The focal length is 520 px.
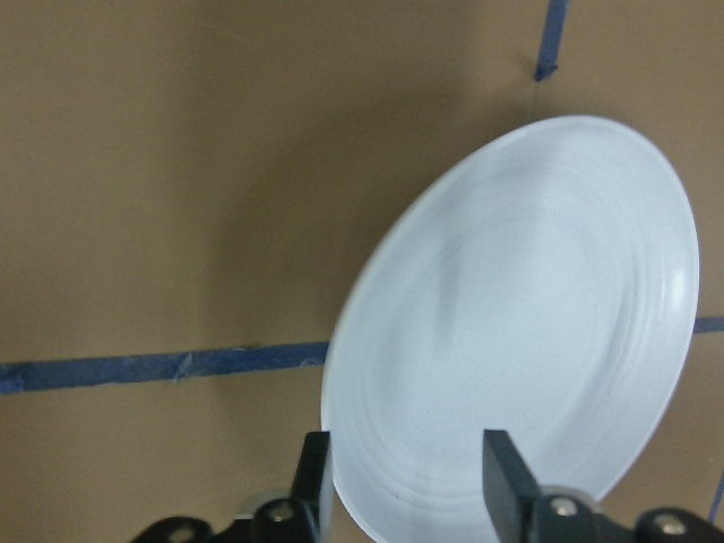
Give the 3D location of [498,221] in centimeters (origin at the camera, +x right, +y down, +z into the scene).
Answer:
(5.7, -2.2, 22.4)

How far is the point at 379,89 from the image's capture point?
0.624ft

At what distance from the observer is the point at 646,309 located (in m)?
0.268

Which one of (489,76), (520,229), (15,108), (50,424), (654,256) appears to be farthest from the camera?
(654,256)

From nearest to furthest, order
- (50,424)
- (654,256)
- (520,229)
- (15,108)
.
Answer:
(15,108) → (50,424) → (520,229) → (654,256)

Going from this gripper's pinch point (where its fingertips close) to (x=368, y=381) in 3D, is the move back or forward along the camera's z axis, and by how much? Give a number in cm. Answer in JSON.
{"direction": "forward", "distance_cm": 5.5}

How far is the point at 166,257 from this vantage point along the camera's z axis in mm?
174

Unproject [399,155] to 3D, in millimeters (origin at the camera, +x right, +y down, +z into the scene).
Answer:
(13, -45, 201)

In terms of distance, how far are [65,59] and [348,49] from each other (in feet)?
0.287

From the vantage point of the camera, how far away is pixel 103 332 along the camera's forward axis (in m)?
0.172

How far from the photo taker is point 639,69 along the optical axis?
242 mm

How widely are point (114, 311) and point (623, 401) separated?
248 mm

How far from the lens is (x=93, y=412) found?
0.585 feet

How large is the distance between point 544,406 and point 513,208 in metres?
0.112

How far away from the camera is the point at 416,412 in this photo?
233 mm

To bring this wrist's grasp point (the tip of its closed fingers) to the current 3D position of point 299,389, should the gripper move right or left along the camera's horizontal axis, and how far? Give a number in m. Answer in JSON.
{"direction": "left", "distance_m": 0.039}

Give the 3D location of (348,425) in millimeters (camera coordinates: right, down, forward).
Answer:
(-6, 60, 208)

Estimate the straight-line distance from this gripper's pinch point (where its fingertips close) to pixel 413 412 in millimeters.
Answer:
72

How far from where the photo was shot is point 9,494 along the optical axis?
0.572 ft

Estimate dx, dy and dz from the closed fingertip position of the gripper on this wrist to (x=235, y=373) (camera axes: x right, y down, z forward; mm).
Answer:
(-61, -20, 37)

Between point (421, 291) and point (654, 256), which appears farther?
point (654, 256)

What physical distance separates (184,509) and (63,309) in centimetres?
9.3

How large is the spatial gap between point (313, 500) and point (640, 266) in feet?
0.703

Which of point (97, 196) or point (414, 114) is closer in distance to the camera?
point (97, 196)

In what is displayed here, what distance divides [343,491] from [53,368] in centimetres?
10.9

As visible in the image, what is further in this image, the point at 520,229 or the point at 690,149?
the point at 690,149

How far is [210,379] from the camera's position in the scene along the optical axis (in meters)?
0.194
